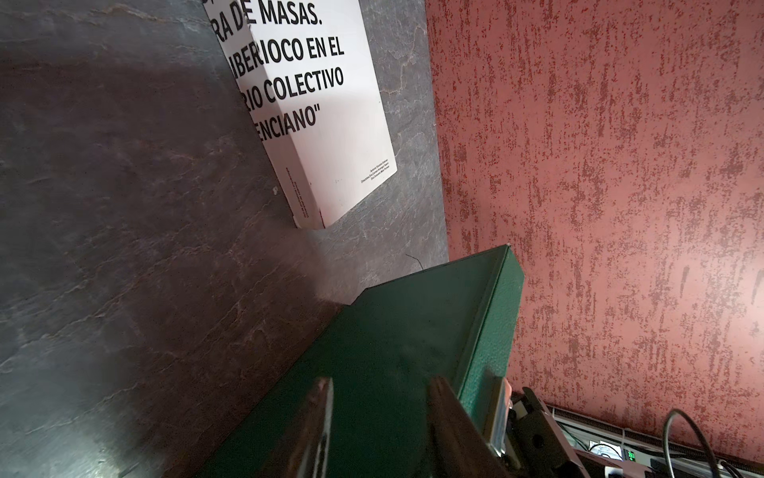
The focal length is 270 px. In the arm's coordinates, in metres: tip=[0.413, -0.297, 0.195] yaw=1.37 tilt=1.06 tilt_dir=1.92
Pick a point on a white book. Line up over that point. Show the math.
White book: pixel (295, 47)
Where the gripper would land: (172, 312)
Gap right in the picture: about 0.072 m
Gap up in the picture: about 0.204 m
Picture right, in the arm's axes = (cos(yaw), sin(yaw)) = (cos(1.37), sin(1.37)) = (0.199, 0.980)
Picture up, in the arm's axes = (-sin(yaw), cos(yaw)) = (-0.980, 0.199)
Move = gap right * picture right + gap up * picture up = 0.072 * (0.199, 0.980) + 0.204 * (-0.980, 0.199) = (-0.186, 0.111) m
Target = tip + move = (0.413, -0.297) + (-0.186, 0.111) = (0.227, -0.186) m
Length of the move = sqrt((-0.186)^2 + 0.111^2) = 0.217 m
Lined up to begin with (within 0.02 m)? 0.217 >= 0.02, so no
